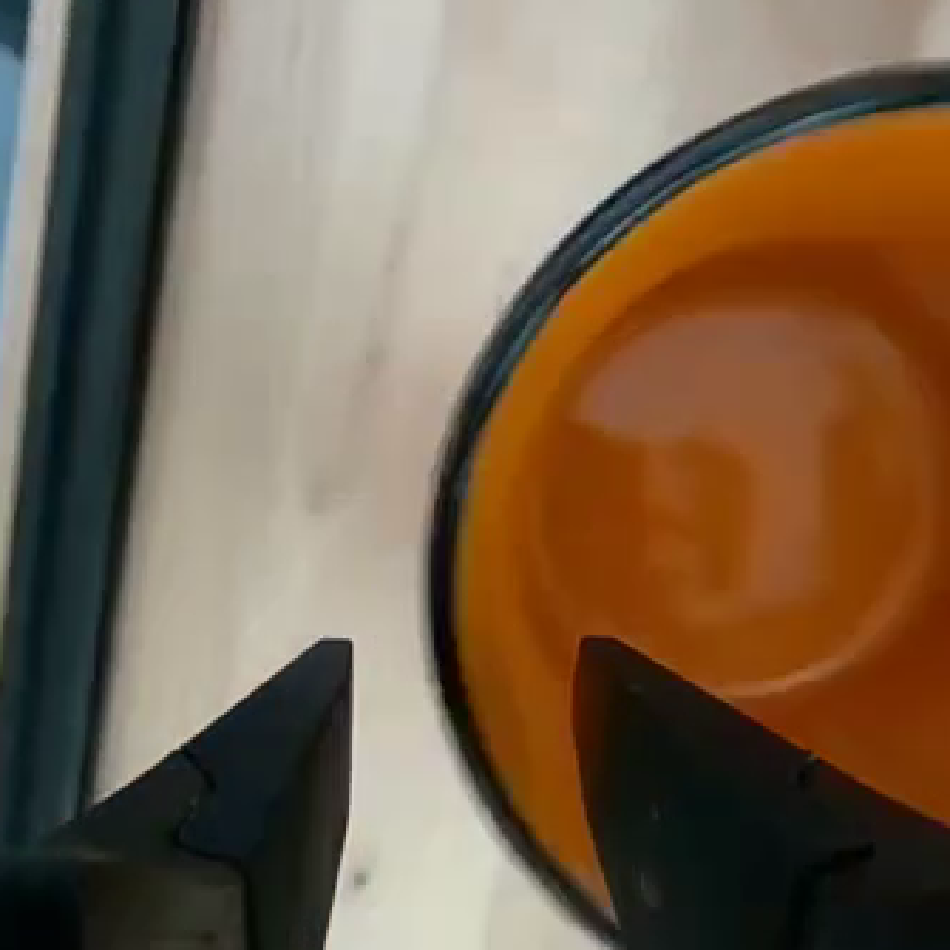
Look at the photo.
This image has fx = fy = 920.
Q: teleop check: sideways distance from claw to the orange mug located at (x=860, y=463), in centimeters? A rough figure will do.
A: Right: 8 centimeters.
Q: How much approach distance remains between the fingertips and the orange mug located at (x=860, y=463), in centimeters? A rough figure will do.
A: 6 centimeters.
